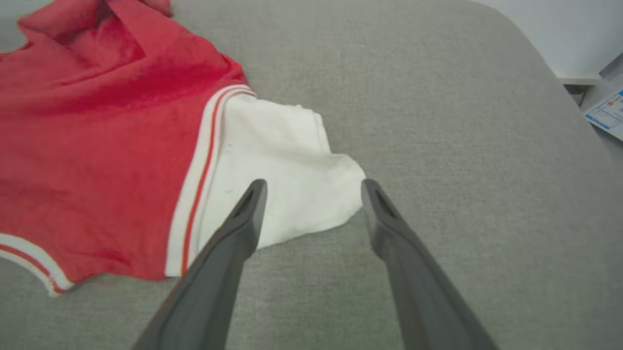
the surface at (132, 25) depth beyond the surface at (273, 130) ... 3.8cm
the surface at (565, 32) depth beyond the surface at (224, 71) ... 31.9cm
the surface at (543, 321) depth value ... 13.8cm
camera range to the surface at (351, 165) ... 17.2cm
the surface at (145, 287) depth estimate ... 14.5cm
